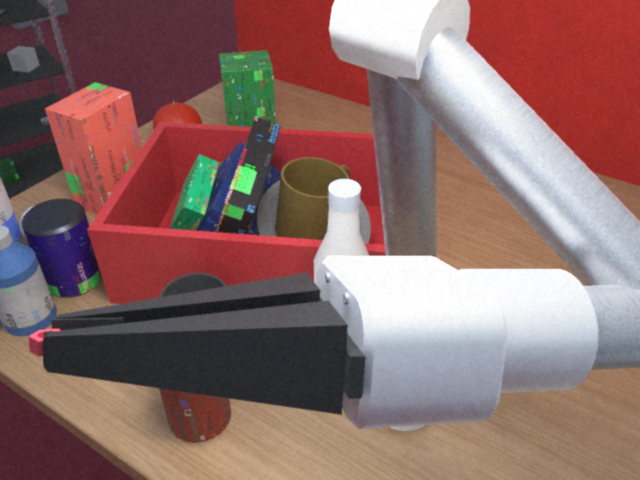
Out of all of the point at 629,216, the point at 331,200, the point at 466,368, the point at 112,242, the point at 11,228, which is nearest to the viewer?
the point at 466,368

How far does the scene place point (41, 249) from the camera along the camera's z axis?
29.11 inches

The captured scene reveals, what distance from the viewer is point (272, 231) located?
2.639ft

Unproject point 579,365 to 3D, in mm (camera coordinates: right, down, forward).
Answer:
(119, 57, 281)

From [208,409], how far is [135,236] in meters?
0.227

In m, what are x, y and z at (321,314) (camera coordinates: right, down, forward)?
(0.001, 0.031, 0.252)

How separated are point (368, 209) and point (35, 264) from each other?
0.468 meters

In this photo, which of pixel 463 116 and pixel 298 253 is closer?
pixel 463 116

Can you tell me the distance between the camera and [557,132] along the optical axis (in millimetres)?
1017

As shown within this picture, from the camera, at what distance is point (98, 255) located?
0.735 m

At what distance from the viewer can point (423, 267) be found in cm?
29.3

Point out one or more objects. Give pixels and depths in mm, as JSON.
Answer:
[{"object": "box", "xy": [95, 141], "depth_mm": 853}, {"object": "mug", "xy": [302, 207], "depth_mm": 732}]

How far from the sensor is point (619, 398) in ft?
2.203

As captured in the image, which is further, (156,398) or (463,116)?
(156,398)

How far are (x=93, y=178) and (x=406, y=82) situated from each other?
65.2 cm

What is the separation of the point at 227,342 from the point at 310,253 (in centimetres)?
45.3

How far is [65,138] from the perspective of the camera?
2.821ft

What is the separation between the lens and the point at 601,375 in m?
0.696
